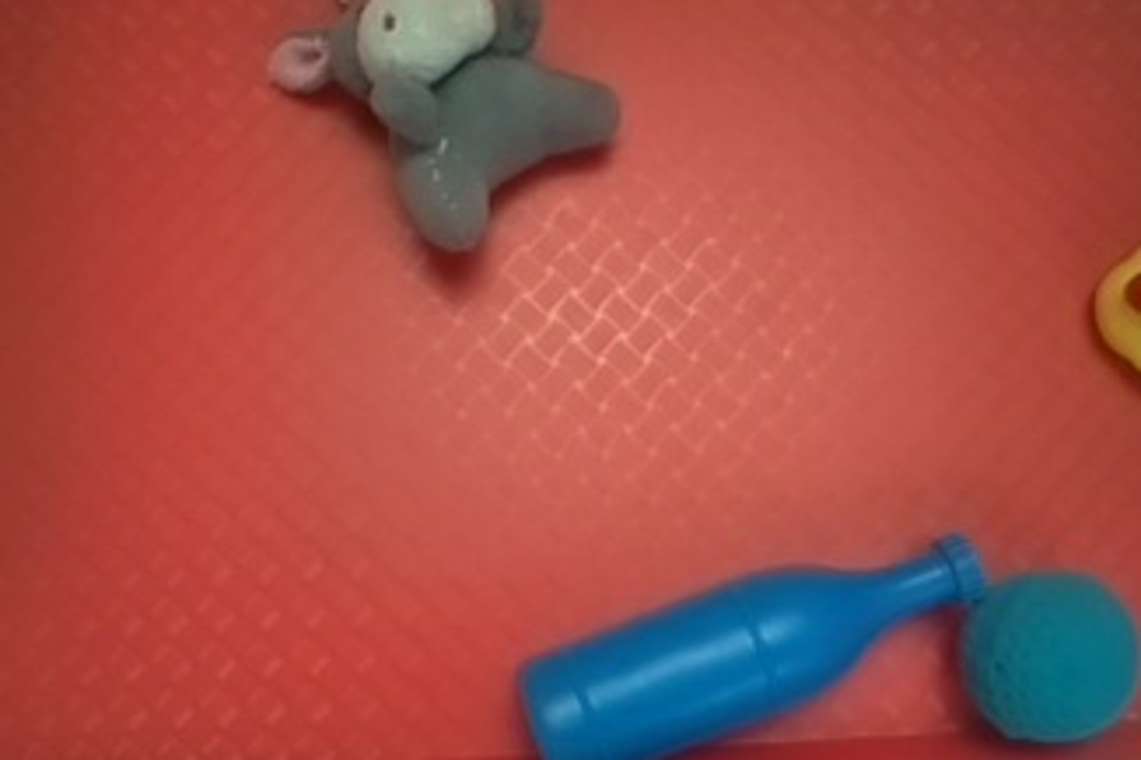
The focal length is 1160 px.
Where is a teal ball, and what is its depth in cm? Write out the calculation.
Location: (1055, 656)
Edge pixels: (1053, 572), (1053, 744)
Apparent size = 744 - 572 = 172 px
Physical size ~ 4.0 cm
Distance from the camera = focal length * physical size / apparent size = 1160 * 4.0 / 172 = 27.0 cm
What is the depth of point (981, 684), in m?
0.266
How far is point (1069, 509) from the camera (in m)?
0.294
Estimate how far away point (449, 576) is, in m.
0.290
